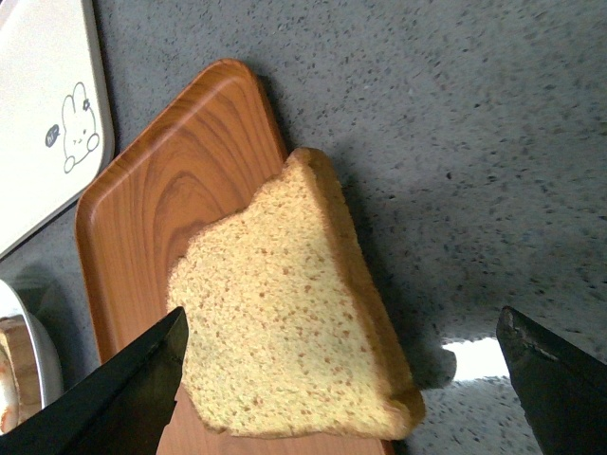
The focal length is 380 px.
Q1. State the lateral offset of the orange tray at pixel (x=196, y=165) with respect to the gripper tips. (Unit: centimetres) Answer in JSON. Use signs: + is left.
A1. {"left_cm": 7.7}

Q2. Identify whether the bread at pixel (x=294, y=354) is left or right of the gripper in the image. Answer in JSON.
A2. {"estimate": "left"}

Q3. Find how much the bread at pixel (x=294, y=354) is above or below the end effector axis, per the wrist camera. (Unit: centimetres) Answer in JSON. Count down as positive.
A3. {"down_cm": 5.5}

